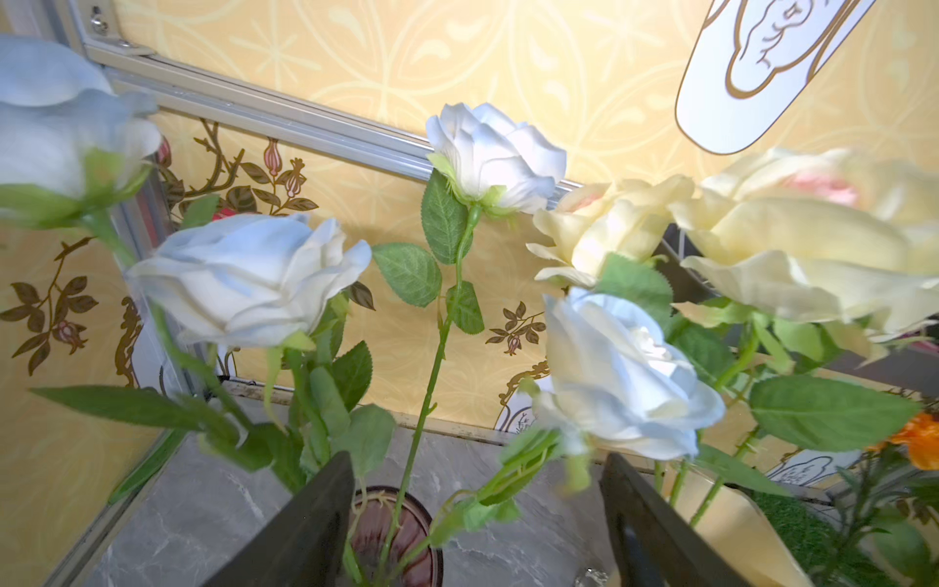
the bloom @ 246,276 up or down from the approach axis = up
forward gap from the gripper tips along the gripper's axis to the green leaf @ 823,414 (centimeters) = 4.4
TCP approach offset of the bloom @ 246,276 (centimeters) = 5.2
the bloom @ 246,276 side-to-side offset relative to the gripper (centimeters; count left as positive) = 8.7
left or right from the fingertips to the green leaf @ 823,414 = right
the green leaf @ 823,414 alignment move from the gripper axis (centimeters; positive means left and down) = (-15.8, 2.7)
